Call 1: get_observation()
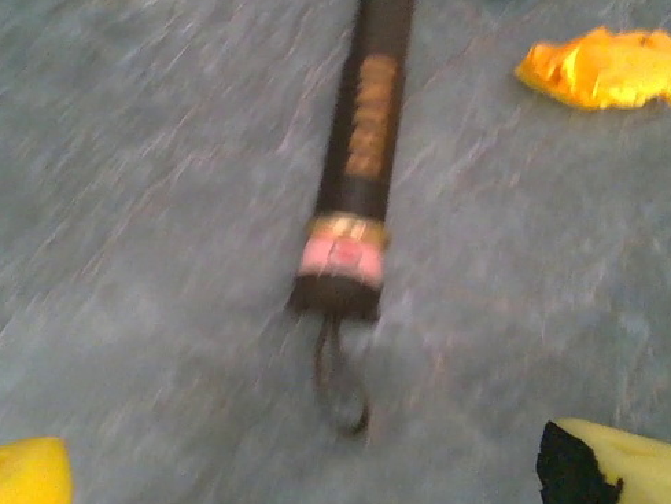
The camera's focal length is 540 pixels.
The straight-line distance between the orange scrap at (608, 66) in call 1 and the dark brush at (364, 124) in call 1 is 8.8 cm.
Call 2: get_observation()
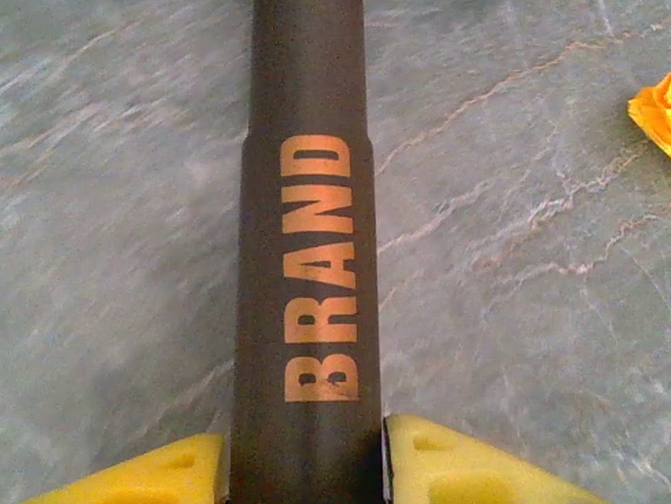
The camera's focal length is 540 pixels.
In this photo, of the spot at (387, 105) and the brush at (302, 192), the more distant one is the spot at (387, 105).
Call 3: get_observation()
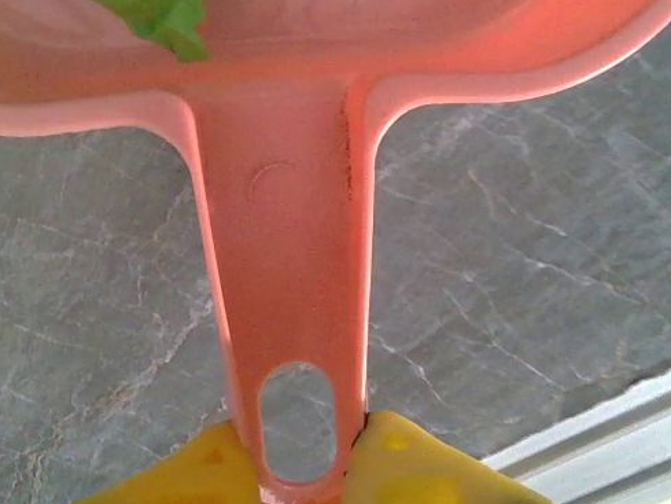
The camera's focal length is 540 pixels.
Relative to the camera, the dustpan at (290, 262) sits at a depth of 8.0 cm.
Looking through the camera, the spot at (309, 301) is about 8.2 cm away.
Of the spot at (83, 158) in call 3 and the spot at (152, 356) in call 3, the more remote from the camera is the spot at (152, 356) in call 3.
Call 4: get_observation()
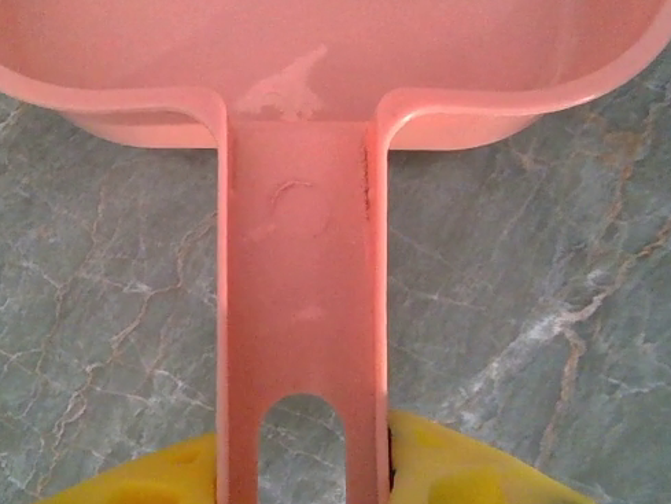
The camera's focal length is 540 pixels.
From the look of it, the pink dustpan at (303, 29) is 11.9 cm from the camera.
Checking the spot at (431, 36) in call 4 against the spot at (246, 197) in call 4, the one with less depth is the spot at (246, 197) in call 4.
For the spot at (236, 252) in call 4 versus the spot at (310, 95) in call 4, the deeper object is the spot at (310, 95) in call 4.
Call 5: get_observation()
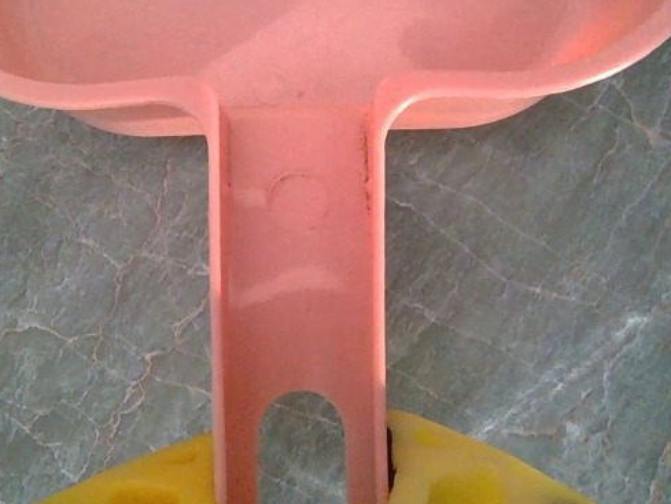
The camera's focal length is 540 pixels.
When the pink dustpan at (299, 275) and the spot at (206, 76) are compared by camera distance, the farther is the spot at (206, 76).
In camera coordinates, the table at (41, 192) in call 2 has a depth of 10.9 cm.
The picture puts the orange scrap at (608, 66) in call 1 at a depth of 19.2 cm.
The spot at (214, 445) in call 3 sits 8.0 cm from the camera.
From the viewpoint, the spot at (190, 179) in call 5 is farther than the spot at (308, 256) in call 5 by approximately 4.1 cm.
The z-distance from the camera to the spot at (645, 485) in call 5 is 12.7 cm.
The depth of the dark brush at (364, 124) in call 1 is 18.2 cm.
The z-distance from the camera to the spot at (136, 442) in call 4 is 13.9 cm.
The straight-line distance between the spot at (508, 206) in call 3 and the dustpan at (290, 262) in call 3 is 7.2 cm.
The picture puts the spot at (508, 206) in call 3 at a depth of 13.2 cm.
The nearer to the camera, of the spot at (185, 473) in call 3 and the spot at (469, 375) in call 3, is the spot at (185, 473) in call 3.
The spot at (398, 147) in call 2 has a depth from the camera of 12.6 cm.
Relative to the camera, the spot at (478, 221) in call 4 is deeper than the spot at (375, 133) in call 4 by 5.8 cm.
